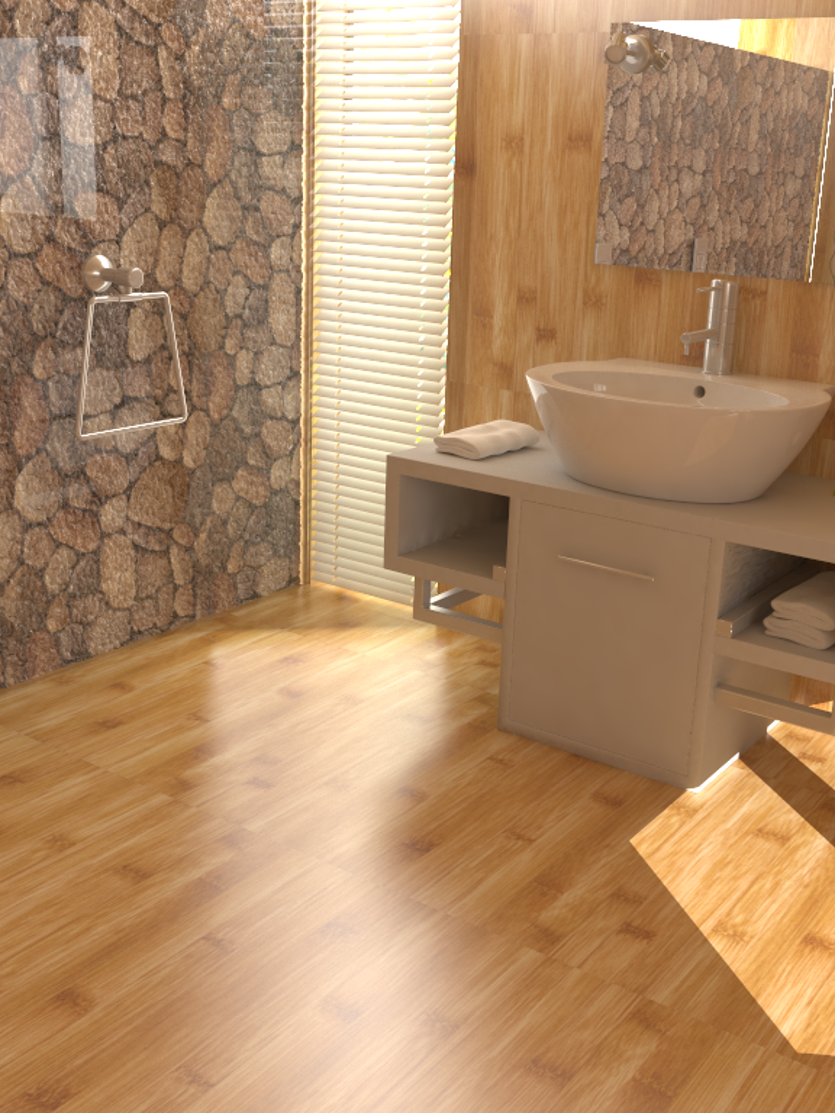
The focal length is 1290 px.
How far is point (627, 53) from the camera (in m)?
2.752
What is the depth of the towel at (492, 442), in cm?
294.5
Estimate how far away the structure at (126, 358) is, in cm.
290.3
